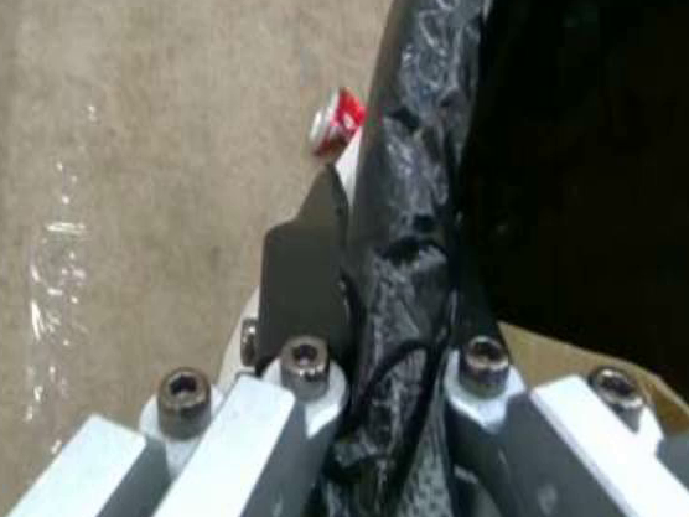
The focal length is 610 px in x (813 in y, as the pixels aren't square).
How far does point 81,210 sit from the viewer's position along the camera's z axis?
554 mm

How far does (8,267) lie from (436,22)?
1.675 feet

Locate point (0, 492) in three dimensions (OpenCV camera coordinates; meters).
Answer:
(-0.263, 0.135, 0.449)

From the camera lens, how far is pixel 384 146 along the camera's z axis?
11.5 cm

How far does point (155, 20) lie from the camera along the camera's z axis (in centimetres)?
66.5

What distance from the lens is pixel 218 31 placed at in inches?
26.68

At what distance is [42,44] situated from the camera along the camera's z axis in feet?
2.03

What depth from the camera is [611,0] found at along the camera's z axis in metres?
0.18

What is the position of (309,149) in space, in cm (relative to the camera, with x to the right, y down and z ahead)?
(-3.8, -8.7, 63.7)

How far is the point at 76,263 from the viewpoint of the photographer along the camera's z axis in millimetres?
533

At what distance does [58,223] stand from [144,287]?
3.75 inches

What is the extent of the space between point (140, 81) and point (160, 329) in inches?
8.69

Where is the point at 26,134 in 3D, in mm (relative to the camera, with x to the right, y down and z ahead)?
(-316, -92, 573)

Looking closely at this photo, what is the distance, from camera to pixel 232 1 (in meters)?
0.70

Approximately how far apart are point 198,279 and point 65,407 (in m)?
0.14

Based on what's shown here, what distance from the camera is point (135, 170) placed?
1.914 feet
